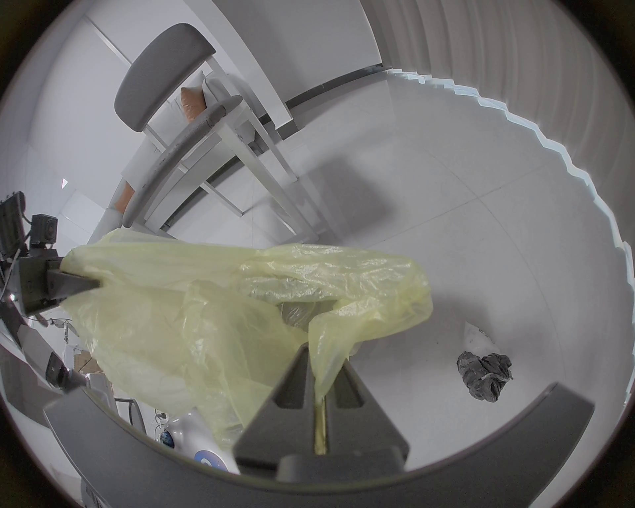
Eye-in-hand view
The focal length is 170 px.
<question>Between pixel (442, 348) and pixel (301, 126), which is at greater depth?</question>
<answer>Pixel (301, 126)</answer>
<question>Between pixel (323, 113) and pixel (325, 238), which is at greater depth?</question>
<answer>Pixel (323, 113)</answer>
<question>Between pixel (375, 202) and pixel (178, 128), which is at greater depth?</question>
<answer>Pixel (178, 128)</answer>
